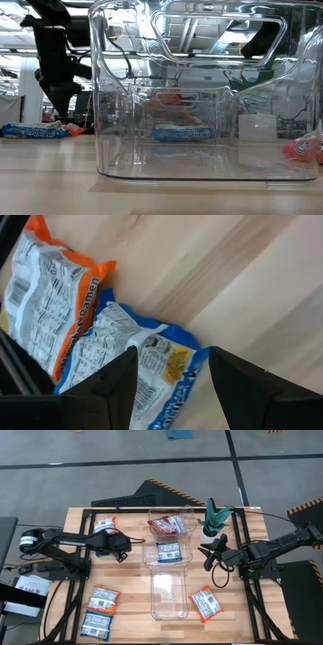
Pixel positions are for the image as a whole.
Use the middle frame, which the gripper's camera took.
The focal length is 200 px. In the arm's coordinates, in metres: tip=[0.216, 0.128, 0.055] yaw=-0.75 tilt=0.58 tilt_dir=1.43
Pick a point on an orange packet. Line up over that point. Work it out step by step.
Orange packet: at (49, 306)
Going straight down, the gripper lands at: (185, 353)
Offset right in the picture: about -0.111 m
Offset up in the picture: about 0.037 m
Picture right, in the arm's axes = (cos(yaw), sin(yaw)) = (cos(-0.75), sin(-0.75)) = (0.732, -0.682)
Picture up, in the arm's axes = (-sin(yaw), cos(yaw)) = (0.682, 0.732)
Move = offset right * picture right + offset up * picture up = -0.111 * (0.732, -0.682) + 0.037 * (0.682, 0.732) = (-0.056, 0.103) m
Target = tip + move = (0.216, 0.128) + (-0.056, 0.103) = (0.160, 0.231) m
Distance to move = sqrt((-0.056)^2 + 0.103^2) = 0.117 m
Lined up before the move (within 0.02 m)? 0.117 >= 0.02, so no
